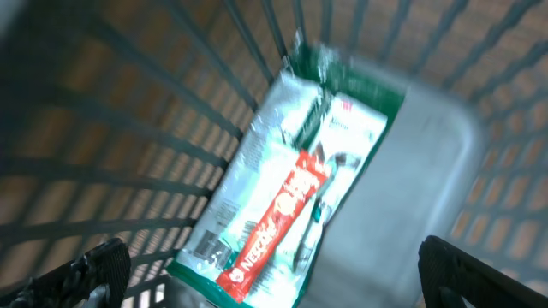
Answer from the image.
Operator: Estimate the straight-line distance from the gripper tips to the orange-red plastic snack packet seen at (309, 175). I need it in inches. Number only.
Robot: 7.5
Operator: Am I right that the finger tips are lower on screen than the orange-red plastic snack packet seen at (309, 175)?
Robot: yes
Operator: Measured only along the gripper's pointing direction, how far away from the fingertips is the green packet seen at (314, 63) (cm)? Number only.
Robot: 26.5
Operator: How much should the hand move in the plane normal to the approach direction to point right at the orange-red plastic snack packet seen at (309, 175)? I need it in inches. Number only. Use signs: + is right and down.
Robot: 1.4, 2.8
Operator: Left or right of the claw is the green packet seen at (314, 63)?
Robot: right
